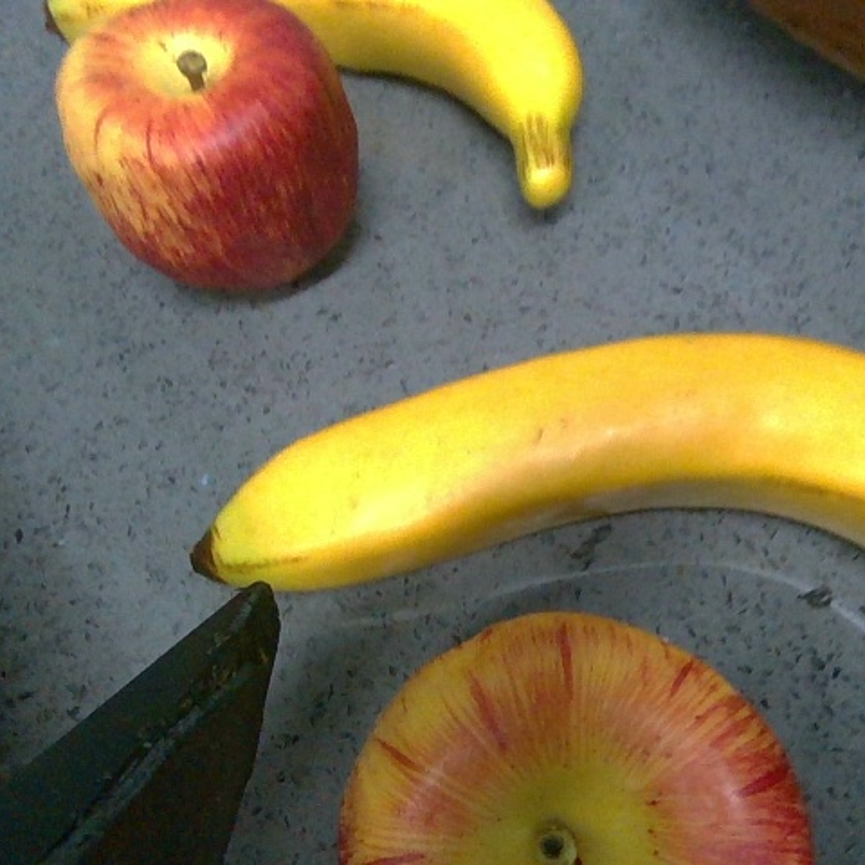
Q: Say whether the arm needs to shift left or right to align with the apple @ (209, 127).
A: left
Q: Would the gripper still be short of the apple @ (209, 127) after advancing 200 millimetres in the direction it points? (Y/N)
A: N
Q: What is the depth value of the largest banana @ (819, 433) in millimeters? Just the number.
A: 144
Q: Work out how far left or right the largest banana @ (819, 433) is from the claw. In millimeters, please. Just the number. Positive means right.
A: 55
Q: vertical gripper-frame offset to the apple @ (209, 127) in millimeters? Just the number. Positive means down.
A: -51
